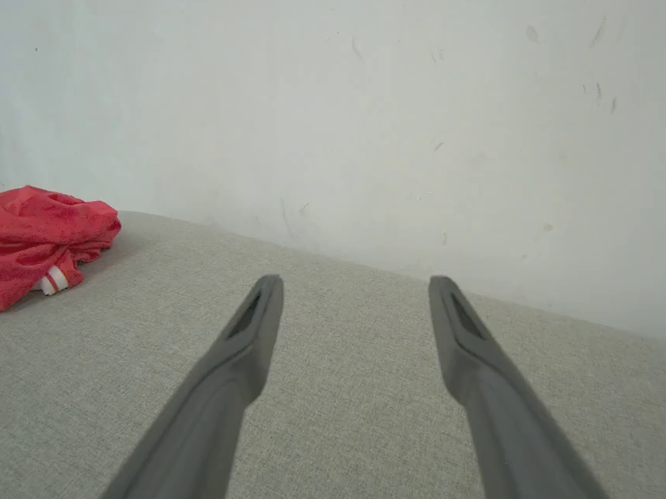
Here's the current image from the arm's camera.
What depth would a depth sensor at the camera report for point [101, 234] in centimetres? Number only. -> 42.7
Where along the depth axis is point [208, 60], counting from the camera in centimetres? Number only. -> 56.8
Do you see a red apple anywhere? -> No
Point to the garment, then give the depth in centimetres. -> [10, 247], 34.8 centimeters
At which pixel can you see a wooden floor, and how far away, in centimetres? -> No wooden floor in view
